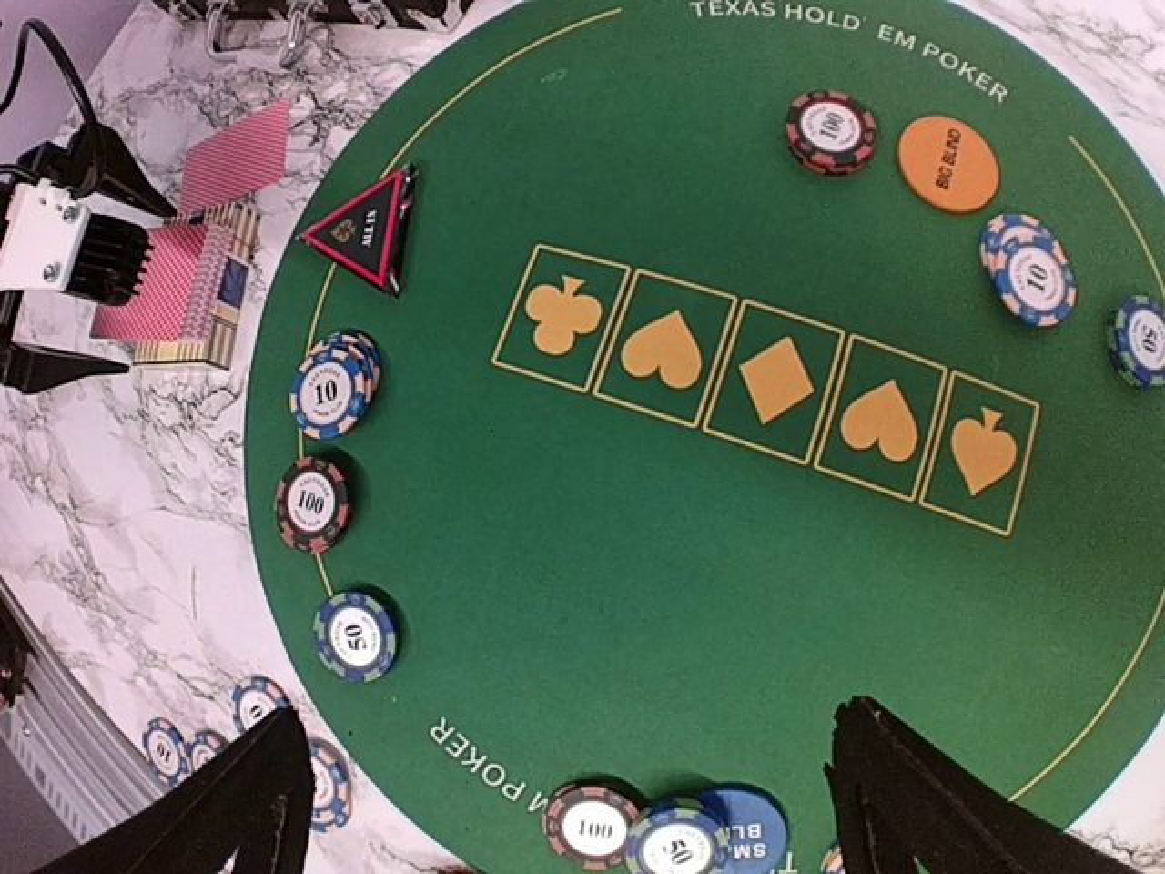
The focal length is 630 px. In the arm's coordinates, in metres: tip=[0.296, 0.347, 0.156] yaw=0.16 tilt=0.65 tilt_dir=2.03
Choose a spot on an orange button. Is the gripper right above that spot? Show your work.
Orange button: at (949, 162)
Going straight down, the gripper lands at: (654, 627)
Error right in the image ≈ 0.143 m
Error up in the image ≈ 0.187 m
Image right, in the arm's axes = (cos(yaw), sin(yaw)) = (cos(0.16), sin(0.16)) = (0.987, 0.159)
Image up, in the arm's axes = (-sin(yaw), cos(yaw)) = (-0.159, 0.987)
Move = error right × image right + error up × image up = 0.143 × (0.987, 0.159) + 0.187 × (-0.159, 0.987) = (0.111, 0.207) m
Goal = tip + move = (0.296, 0.347) + (0.111, 0.207) = (0.407, 0.554) m
Length of the move = √(0.111² + 0.207²) = 0.235 m
Lined up (within 0.02 m)? 0.235 ≥ 0.02, so no
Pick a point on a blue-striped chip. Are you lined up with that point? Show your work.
Blue-striped chip: at (354, 627)
Going straight down, the gripper lands at: (654, 627)
Error right in the image ≈ -0.126 m
Error up in the image ≈ -0.004 m
Image right, in the arm's axes = (cos(yaw), sin(yaw)) = (cos(0.16), sin(0.16)) = (0.987, 0.159)
Image up, in the arm's axes = (-sin(yaw), cos(yaw)) = (-0.159, 0.987)
Move = error right × image right + error up × image up = -0.126 × (0.987, 0.159) + (-0.004) × (-0.159, 0.987) = (-0.124, -0.024) m
Goal = tip + move = (0.296, 0.347) + (-0.124, -0.024) = (0.172, 0.323) m
Length of the move = √((-0.124)² + (-0.024)²) = 0.126 m
Lined up (within 0.02 m)? 0.126 ≥ 0.02, so no
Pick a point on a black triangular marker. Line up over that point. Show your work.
Black triangular marker: at (361, 235)
Going straight down, the gripper lands at: (654, 627)
Error right in the image ≈ -0.126 m
Error up in the image ≈ 0.172 m
Image right, in the arm's axes = (cos(yaw), sin(yaw)) = (cos(0.16), sin(0.16)) = (0.987, 0.159)
Image up, in the arm's axes = (-sin(yaw), cos(yaw)) = (-0.159, 0.987)
Move = error right × image right + error up × image up = -0.126 × (0.987, 0.159) + 0.172 × (-0.159, 0.987) = (-0.152, 0.150) m
Goal = tip + move = (0.296, 0.347) + (-0.152, 0.150) = (0.144, 0.497) m
Length of the move = √((-0.152)² + 0.150²) = 0.214 m
Lined up before the move (within 0.02 m)? 0.214 ≥ 0.02, so no
